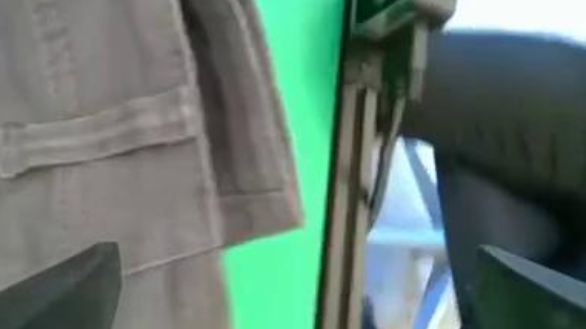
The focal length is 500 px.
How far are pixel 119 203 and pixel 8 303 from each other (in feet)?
0.23

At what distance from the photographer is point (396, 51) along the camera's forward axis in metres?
0.25

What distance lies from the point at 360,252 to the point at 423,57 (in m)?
0.10

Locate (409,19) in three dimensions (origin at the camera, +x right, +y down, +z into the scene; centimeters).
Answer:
(5.2, -6.6, 23.7)

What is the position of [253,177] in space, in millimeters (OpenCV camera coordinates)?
(-12, 4, 143)

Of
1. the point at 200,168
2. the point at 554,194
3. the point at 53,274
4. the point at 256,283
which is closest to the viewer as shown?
the point at 53,274

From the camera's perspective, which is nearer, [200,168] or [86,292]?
[86,292]

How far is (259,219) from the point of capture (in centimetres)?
14.4

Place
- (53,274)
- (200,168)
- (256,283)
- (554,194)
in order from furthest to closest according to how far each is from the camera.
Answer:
(554,194) → (256,283) → (200,168) → (53,274)

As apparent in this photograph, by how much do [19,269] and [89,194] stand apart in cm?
3.5

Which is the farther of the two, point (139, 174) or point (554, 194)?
point (554, 194)

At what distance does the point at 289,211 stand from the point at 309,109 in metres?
0.11

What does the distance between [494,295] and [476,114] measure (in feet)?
1.75

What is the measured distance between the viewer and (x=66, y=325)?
7.8 centimetres

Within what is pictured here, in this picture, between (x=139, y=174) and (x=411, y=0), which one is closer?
(x=139, y=174)

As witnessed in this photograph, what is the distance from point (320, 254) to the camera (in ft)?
0.75

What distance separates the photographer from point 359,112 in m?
0.26

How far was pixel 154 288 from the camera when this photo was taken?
5.37 inches

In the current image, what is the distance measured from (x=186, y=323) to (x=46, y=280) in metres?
0.07

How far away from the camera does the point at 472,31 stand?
0.63 meters

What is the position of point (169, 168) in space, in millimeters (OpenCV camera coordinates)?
(-35, 1, 137)

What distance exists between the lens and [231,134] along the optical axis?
0.472 ft

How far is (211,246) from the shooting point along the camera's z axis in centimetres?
13.7
